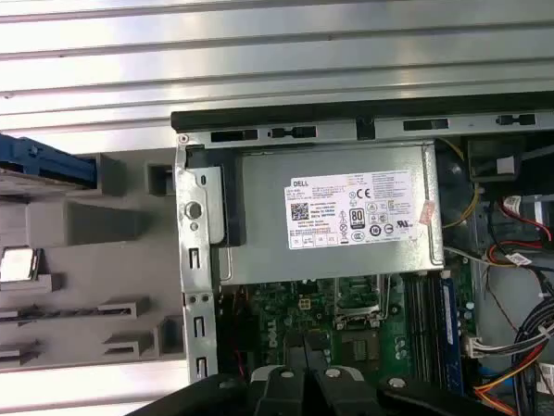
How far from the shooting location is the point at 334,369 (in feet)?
0.394

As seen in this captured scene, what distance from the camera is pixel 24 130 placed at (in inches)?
14.91

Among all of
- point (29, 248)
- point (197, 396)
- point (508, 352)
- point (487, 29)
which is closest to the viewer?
point (197, 396)

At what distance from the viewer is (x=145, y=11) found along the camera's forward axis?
384mm

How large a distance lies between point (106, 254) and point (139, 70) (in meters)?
0.191

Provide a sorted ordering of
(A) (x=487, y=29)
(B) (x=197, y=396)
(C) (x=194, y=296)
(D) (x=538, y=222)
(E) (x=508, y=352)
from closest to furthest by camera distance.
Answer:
(B) (x=197, y=396) → (C) (x=194, y=296) → (D) (x=538, y=222) → (E) (x=508, y=352) → (A) (x=487, y=29)

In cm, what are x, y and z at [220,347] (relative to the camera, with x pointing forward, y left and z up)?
(21.3, 3.2, -8.1)

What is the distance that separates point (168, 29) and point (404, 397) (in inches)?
15.71

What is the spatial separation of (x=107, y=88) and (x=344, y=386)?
380mm

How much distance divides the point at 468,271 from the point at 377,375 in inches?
5.38

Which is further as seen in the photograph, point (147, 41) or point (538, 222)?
point (147, 41)

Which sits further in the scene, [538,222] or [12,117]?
[12,117]

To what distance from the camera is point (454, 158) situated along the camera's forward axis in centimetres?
37.1

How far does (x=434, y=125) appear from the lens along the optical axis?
0.213 metres

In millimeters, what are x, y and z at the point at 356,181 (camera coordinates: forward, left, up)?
(220, -48, 16)

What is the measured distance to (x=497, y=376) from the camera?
1.057 feet

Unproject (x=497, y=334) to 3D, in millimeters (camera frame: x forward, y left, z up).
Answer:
(366, -225, -128)

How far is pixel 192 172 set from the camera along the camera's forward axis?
207 mm

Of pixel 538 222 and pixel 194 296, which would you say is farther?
pixel 538 222

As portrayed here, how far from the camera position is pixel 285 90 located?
0.383 metres

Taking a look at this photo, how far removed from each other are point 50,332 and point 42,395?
0.066 m

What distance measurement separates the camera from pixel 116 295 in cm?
36.4

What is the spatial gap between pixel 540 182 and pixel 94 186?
379 mm
